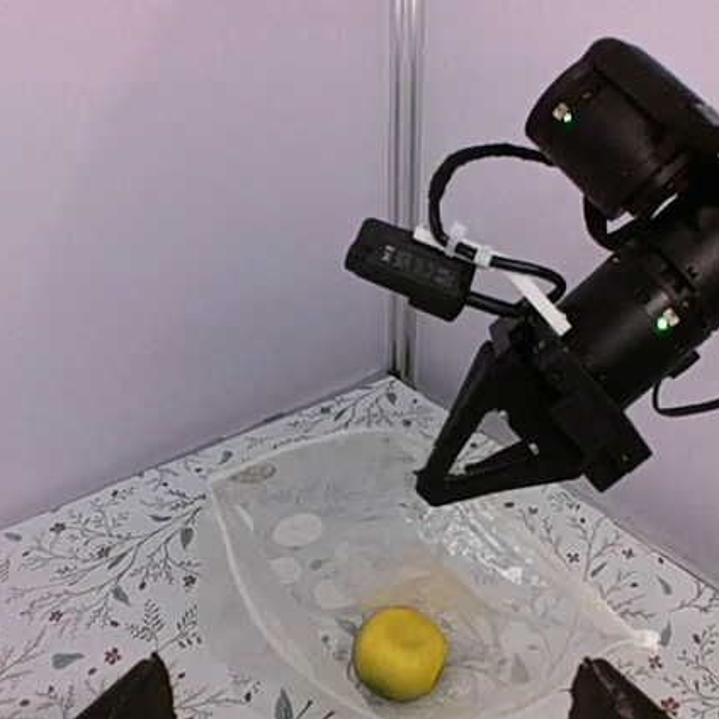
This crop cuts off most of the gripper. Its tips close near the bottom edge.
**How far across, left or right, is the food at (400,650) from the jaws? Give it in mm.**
right 20

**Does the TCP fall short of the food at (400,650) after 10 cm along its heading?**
yes

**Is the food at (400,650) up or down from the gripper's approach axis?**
down

